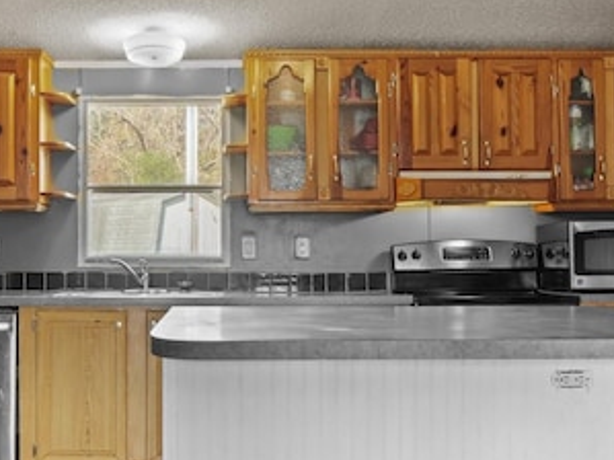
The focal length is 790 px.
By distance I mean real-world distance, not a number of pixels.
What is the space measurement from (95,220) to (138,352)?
110 cm

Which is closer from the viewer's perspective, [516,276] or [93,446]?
[93,446]

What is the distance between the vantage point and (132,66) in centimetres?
473

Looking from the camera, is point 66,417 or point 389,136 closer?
point 66,417

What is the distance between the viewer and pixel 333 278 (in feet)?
15.6

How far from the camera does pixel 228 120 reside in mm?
4661

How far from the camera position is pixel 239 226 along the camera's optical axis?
4.74 m

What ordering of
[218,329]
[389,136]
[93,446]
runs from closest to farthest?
[218,329] < [93,446] < [389,136]

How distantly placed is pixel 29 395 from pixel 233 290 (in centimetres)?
136

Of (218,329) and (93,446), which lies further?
(93,446)

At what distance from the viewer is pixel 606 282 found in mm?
4283

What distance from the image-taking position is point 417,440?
204 cm

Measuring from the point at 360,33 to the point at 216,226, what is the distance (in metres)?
1.36

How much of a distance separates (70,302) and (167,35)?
1.44 meters

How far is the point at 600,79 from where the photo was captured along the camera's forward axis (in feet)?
15.3

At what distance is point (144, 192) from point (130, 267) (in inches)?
18.5

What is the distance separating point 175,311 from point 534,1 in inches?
99.0

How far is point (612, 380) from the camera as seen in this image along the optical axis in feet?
6.87

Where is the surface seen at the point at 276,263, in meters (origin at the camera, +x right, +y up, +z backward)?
(-0.19, -0.21, -4.77)

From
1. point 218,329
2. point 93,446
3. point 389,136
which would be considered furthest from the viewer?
point 389,136

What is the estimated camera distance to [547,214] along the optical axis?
496 cm

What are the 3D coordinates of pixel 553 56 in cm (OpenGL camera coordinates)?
(136, 96, -466)

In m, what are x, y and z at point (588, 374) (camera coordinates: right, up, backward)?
(0.71, -0.37, -2.09)
